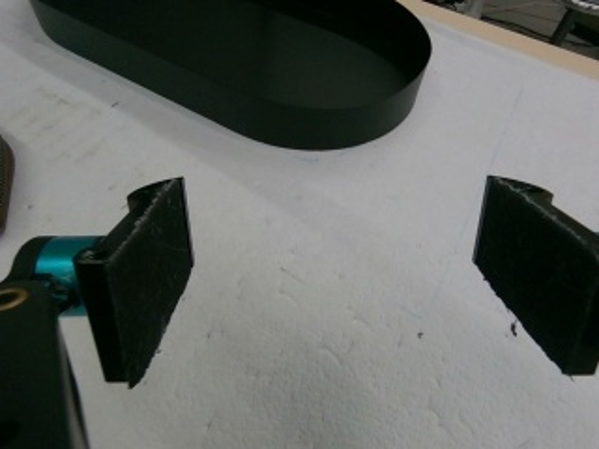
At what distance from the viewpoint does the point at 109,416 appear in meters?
0.142

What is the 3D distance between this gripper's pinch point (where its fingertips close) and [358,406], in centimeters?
7.3

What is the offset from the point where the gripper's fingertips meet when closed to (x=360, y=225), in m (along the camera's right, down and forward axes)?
(0.021, -0.006, 0.088)

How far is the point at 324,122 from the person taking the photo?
21.5 cm

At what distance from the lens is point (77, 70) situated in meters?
0.261

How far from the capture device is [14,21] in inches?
11.47

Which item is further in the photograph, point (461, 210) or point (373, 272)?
point (461, 210)

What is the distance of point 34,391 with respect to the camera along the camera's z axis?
4.9 centimetres

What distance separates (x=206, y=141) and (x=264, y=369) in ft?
0.434

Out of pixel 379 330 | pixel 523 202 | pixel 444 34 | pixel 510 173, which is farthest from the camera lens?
pixel 444 34

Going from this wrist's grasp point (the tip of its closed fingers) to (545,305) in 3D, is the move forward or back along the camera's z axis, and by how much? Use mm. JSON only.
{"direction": "back", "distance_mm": 28}

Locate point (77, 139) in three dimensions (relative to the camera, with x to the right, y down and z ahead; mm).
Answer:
(-122, -47, 224)

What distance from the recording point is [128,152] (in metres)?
0.220

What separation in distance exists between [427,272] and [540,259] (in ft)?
0.335

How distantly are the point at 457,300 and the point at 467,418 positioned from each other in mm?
49

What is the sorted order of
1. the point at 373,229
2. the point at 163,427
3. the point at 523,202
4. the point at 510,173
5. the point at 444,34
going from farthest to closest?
1. the point at 444,34
2. the point at 510,173
3. the point at 373,229
4. the point at 163,427
5. the point at 523,202

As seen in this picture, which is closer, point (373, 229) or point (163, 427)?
point (163, 427)

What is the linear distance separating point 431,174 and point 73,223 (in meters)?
0.184

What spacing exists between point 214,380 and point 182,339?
2.1 centimetres

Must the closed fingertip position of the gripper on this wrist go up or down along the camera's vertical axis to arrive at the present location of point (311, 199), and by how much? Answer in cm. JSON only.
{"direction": "up", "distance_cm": 1.9}

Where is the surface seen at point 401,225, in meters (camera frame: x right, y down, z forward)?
(0.051, 0.000, 0.202)

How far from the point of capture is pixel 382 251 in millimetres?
192

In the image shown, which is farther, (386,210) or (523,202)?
(386,210)

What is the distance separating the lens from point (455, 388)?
156 mm

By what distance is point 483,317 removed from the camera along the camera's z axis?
175mm

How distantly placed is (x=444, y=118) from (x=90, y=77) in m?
0.226

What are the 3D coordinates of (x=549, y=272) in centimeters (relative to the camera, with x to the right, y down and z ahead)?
(5.2, 1.0, 8.3)
